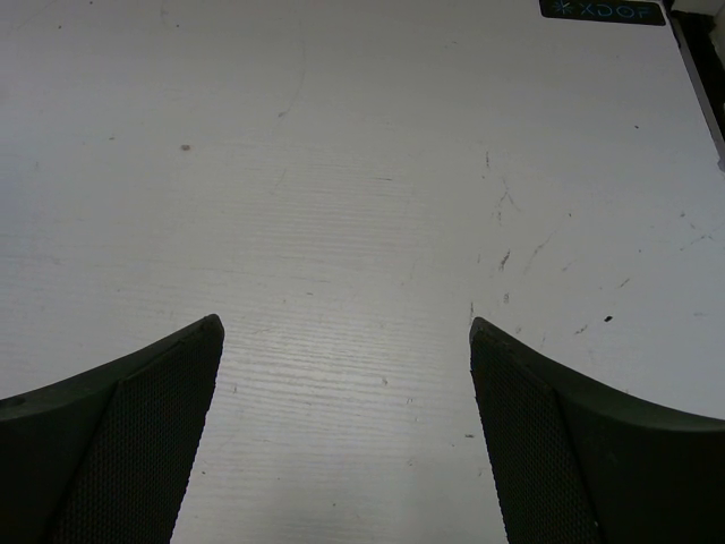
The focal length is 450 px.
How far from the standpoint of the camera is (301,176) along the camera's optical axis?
308 mm

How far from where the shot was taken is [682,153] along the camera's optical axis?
1.059 ft

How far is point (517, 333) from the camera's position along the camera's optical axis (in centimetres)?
25.8

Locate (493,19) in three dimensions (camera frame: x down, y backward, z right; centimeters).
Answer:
(-22.8, -38.8, 11.5)

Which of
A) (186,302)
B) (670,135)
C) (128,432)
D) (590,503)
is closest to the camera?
(590,503)

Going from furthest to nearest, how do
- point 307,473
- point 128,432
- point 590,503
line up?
point 307,473 > point 128,432 > point 590,503

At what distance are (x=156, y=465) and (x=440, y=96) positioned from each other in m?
0.322

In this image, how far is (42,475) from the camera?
0.222 feet

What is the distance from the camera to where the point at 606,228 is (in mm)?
292

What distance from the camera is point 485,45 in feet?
1.221

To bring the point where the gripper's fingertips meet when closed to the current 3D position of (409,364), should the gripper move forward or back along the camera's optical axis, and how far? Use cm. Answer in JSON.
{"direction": "forward", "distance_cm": 10.0}

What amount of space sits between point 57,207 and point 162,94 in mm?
118

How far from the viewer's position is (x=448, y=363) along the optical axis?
25.0cm

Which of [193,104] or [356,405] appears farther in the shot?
[193,104]

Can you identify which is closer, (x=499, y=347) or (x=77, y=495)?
(x=77, y=495)

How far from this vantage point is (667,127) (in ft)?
1.096

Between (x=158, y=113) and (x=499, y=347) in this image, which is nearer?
(x=499, y=347)

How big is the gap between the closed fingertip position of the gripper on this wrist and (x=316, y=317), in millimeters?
114

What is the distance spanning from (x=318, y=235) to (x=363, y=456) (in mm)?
136

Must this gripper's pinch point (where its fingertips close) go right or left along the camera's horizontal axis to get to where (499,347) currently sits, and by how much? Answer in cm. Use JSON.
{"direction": "right", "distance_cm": 4.2}

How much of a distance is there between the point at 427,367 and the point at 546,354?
0.070m

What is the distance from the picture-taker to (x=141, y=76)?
1.149ft

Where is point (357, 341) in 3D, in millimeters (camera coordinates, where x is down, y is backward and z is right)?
(36, -255, -3)

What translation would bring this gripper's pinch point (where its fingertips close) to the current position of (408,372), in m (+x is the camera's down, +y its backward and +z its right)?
(0.035, -0.098, 0.032)

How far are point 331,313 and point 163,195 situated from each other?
5.65 inches

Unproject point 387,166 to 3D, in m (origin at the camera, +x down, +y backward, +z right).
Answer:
(-0.079, -0.313, 0.018)

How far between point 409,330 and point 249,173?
0.155 m
